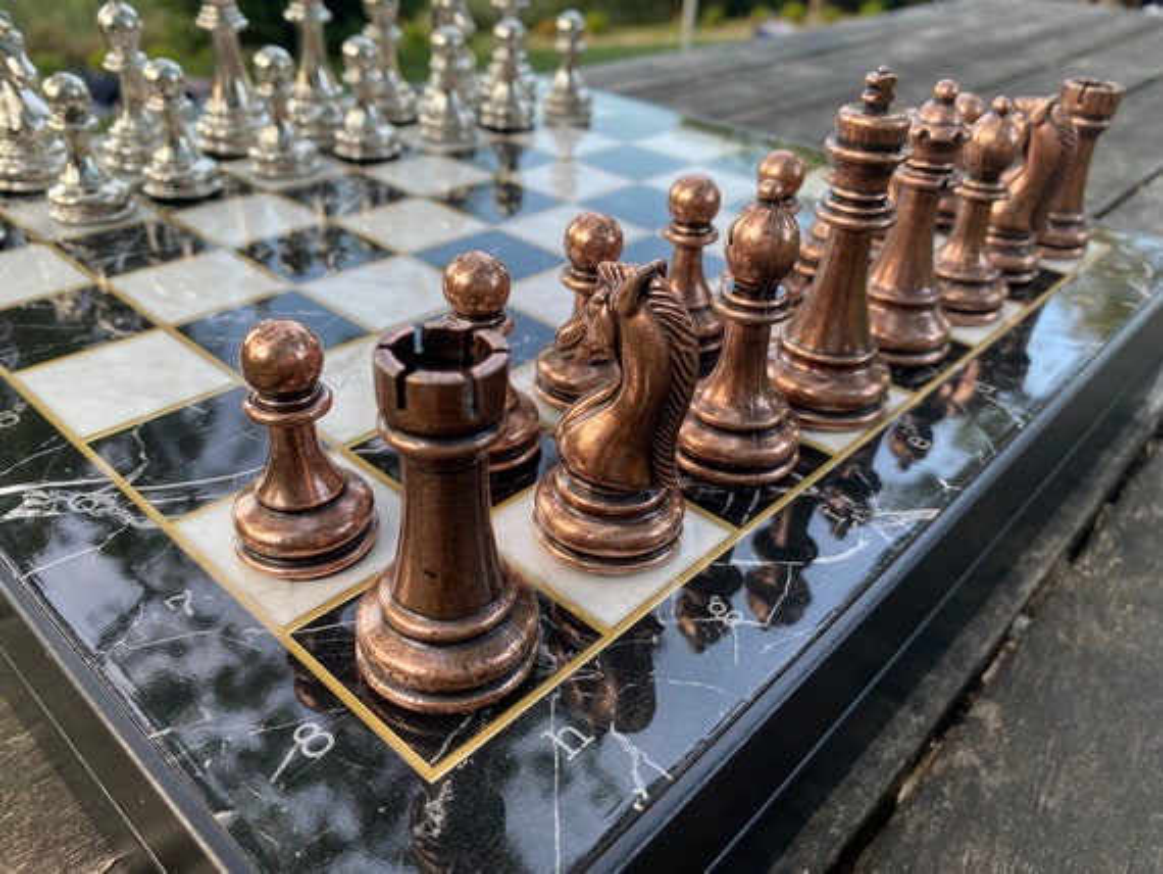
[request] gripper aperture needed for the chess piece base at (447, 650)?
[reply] 2.6cm
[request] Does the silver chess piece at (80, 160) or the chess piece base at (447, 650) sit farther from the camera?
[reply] the silver chess piece
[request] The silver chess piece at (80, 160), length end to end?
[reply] 4.1cm
